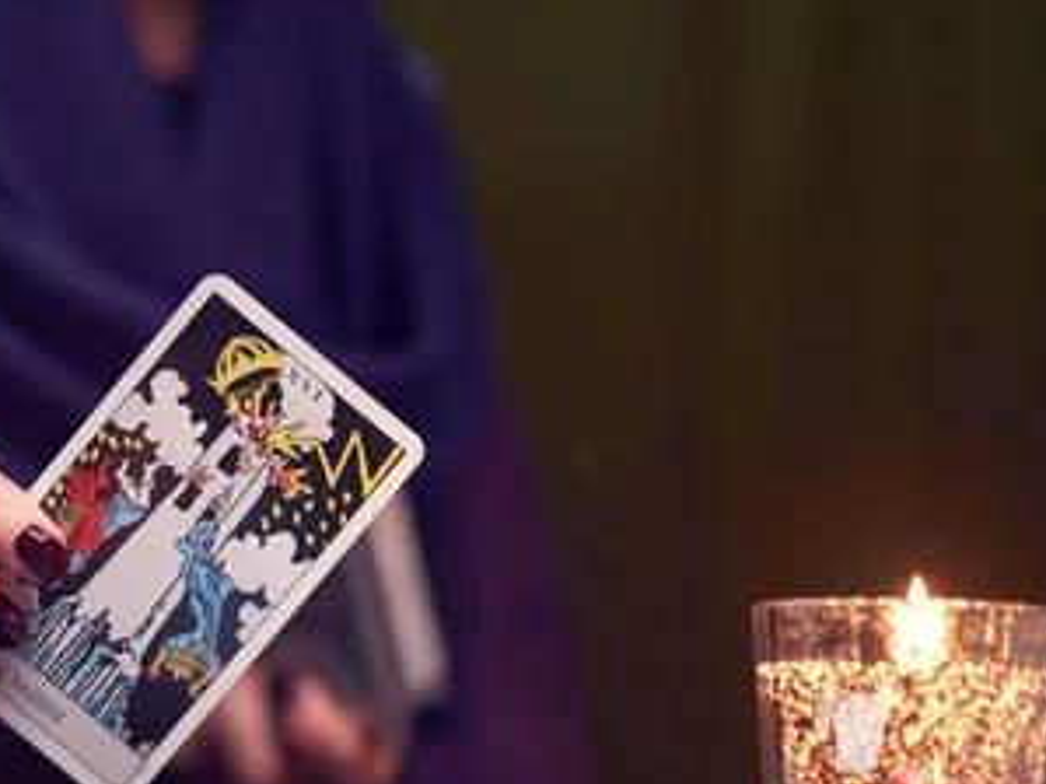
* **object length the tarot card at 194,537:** 11.8 centimetres.
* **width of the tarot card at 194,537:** 6.9 centimetres.
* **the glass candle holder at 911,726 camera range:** 68.5 centimetres.
